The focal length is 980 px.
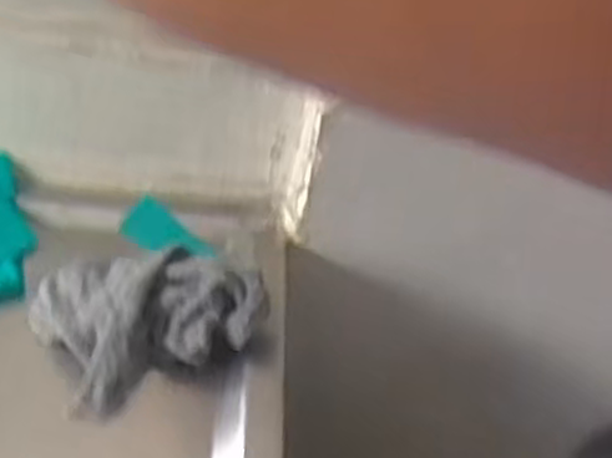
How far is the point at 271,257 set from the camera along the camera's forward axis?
23.82 inches

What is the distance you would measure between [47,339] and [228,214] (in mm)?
150

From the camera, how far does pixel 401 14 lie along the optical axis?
7.93 inches

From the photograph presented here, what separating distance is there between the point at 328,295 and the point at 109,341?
191mm

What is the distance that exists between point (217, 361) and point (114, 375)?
64 millimetres

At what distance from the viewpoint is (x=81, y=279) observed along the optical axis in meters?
0.559

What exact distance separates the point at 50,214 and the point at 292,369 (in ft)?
0.814

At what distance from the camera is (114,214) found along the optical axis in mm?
641

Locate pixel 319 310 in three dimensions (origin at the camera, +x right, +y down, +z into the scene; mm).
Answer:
(9, 58, 695)

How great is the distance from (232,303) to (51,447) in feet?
0.411

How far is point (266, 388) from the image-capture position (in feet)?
1.784

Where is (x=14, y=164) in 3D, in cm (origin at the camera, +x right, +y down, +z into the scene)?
(-18.8, -4.1, 62.6)

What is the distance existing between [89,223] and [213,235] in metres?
0.082

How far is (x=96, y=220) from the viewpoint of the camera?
638 mm

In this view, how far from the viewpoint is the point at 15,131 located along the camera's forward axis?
23.93 inches

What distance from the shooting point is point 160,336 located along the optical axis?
0.553 meters

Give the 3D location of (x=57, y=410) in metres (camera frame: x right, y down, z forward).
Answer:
(-0.134, 0.098, 0.520)

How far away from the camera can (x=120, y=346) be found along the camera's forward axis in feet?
1.722
